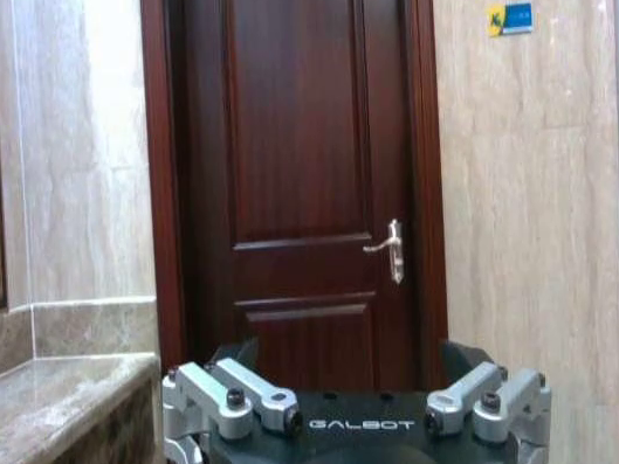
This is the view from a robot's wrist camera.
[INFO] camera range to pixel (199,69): 1.217 metres
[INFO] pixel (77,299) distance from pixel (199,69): 0.632 metres
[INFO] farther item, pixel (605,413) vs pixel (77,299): Pixel (77,299)
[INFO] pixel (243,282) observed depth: 1.202 metres
